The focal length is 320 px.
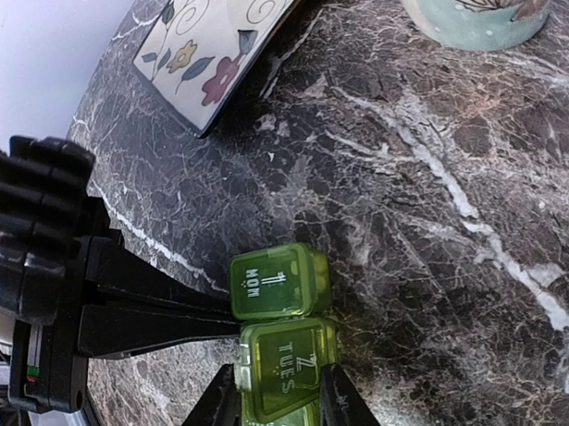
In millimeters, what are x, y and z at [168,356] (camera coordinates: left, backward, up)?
(78, -190, -97)

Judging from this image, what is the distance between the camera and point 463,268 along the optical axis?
0.103 meters

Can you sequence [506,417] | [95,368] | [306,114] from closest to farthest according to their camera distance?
[506,417] → [306,114] → [95,368]

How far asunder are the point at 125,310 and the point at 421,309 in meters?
0.113

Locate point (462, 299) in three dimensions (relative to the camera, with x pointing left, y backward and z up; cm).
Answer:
(-6.5, -10.1, -3.2)

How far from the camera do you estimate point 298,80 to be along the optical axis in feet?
0.551

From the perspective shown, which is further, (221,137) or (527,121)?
(221,137)

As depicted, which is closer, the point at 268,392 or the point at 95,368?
the point at 268,392

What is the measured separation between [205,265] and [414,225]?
0.121 metres

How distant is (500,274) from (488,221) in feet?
0.067

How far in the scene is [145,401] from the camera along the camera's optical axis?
19.9cm

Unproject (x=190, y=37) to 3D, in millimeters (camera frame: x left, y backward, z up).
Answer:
(82, -240, 154)

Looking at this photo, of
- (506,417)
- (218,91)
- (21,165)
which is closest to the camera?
(21,165)

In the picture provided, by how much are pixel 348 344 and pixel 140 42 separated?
419 millimetres

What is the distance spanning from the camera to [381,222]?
0.415 feet

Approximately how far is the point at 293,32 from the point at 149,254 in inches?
7.35

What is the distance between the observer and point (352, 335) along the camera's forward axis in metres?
0.123

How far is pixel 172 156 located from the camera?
228 mm

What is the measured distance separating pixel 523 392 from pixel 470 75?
0.128 meters

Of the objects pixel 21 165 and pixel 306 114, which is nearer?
pixel 21 165

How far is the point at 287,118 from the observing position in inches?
6.58

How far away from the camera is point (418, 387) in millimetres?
103

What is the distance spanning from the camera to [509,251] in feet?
0.309
